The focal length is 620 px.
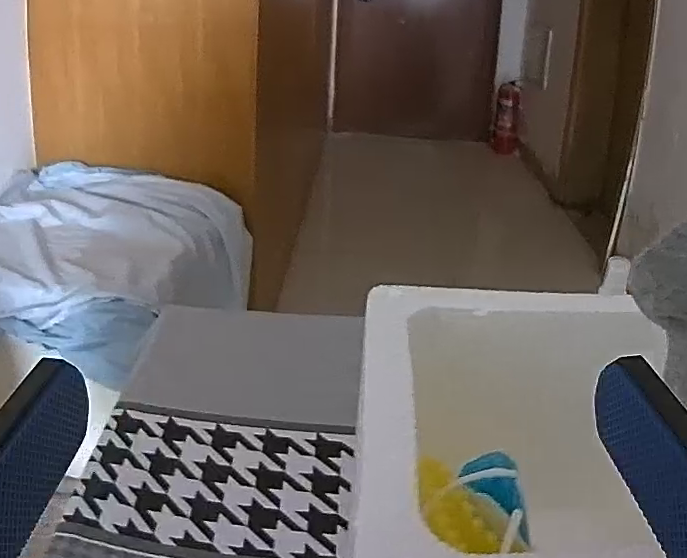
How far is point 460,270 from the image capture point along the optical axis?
2.293 meters

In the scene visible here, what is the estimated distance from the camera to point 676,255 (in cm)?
18.1

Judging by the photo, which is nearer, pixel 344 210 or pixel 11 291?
pixel 11 291

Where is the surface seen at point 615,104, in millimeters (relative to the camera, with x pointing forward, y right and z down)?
(2608, 1286, -783)

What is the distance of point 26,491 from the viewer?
0.281ft

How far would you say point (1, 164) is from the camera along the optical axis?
1.268 meters

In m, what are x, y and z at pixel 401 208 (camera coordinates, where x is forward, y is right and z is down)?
(2.804, 0.266, -0.320)

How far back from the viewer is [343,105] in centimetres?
380.9

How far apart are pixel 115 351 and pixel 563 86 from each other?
8.379 ft

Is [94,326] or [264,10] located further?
[264,10]

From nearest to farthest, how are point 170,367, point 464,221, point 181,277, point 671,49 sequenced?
1. point 170,367
2. point 181,277
3. point 671,49
4. point 464,221

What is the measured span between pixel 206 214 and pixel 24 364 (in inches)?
20.35

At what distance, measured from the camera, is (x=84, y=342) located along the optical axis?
1045mm

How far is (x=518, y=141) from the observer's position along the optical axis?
11.965ft

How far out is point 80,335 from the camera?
1039 millimetres

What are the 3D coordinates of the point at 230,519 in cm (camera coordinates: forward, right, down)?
(36.0, -6.9, 15.2)

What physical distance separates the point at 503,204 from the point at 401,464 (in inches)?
113.19

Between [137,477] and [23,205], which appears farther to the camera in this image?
[23,205]

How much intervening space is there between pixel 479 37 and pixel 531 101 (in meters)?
0.551

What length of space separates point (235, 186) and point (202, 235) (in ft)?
0.664

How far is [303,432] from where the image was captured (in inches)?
17.21

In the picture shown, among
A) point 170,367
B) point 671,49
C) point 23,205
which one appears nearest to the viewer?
point 170,367

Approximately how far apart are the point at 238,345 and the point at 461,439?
0.891ft
